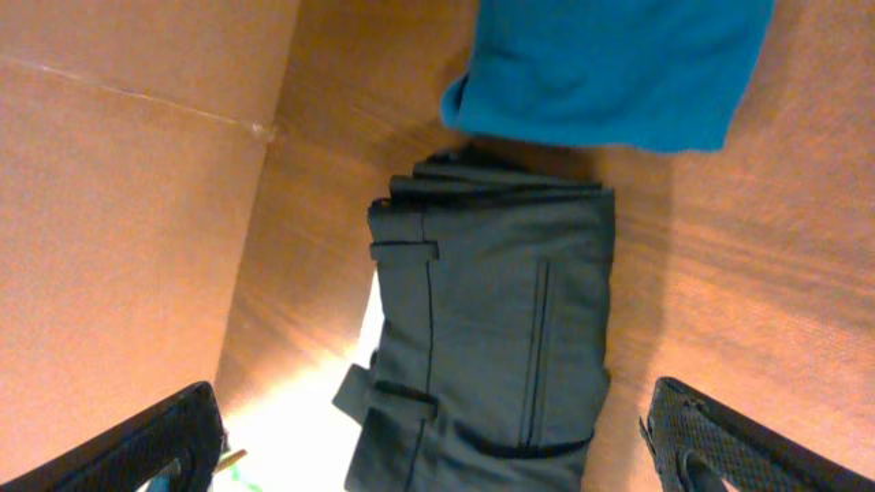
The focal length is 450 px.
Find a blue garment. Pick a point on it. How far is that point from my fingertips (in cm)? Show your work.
Where the fingertips would meet: at (434, 404), depth ≈ 9.5 cm
Blue garment: at (615, 69), depth ≈ 28.2 cm
Ahead = object depth − fingertip depth = 28.2 − 9.5 = 18.7 cm
Right of the fingertips ≈ 11.4 cm
Down from the fingertips ≈ -14.8 cm
Total distance = √(ahead² + right² + down²) = √(18.7² + 11.4² + (-14.8)²) = 26.4 cm
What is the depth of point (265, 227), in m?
0.528
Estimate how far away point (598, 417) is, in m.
0.296
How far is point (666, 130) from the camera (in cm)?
26.8
